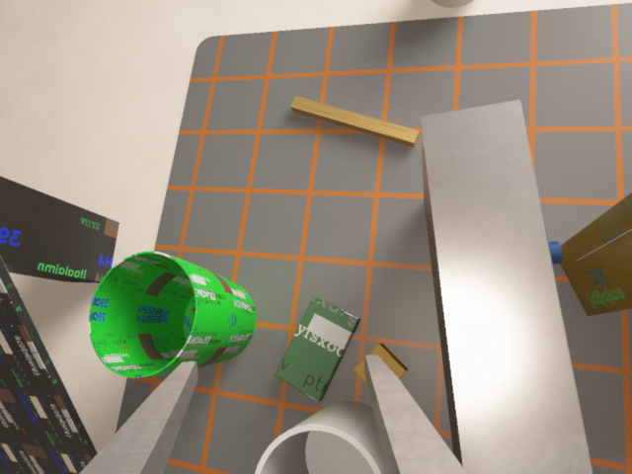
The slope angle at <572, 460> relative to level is 0 deg.
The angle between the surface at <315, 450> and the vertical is 90 deg.
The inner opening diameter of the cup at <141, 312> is 0.072 meters.
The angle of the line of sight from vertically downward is 20 deg.
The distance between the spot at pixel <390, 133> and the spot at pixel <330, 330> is 0.161 meters.
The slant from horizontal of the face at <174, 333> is 85 deg.
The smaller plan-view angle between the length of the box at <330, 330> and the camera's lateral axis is 62 deg.
